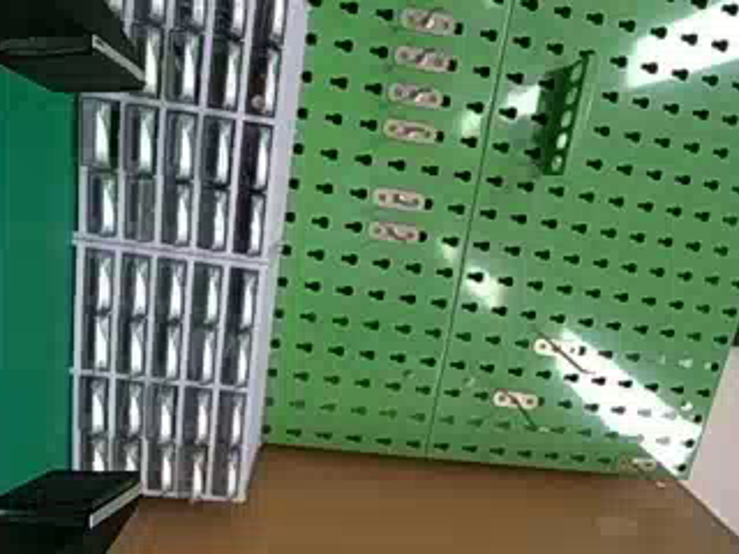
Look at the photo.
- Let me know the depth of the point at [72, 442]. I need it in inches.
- 25 inches.
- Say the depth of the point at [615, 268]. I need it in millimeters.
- 775 millimeters.
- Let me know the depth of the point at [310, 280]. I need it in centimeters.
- 76 centimeters.
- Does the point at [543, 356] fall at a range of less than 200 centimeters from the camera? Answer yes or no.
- Yes.
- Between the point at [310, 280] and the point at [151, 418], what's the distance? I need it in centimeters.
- 29 centimeters.
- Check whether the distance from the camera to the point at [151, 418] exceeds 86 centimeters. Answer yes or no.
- No.
